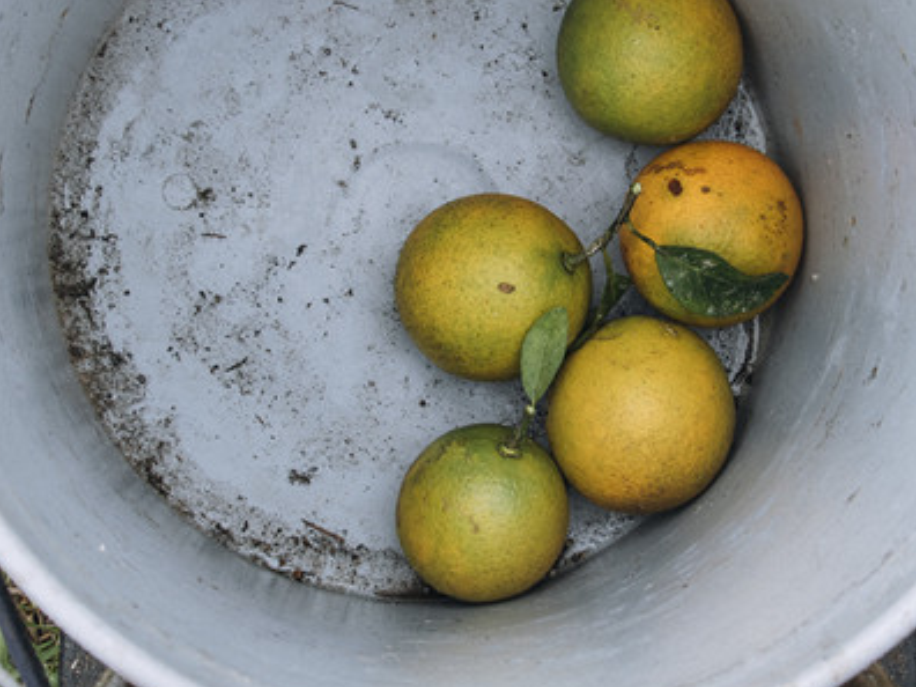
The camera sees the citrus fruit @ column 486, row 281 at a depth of 661 mm.
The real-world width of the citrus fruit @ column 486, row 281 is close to 73 mm.
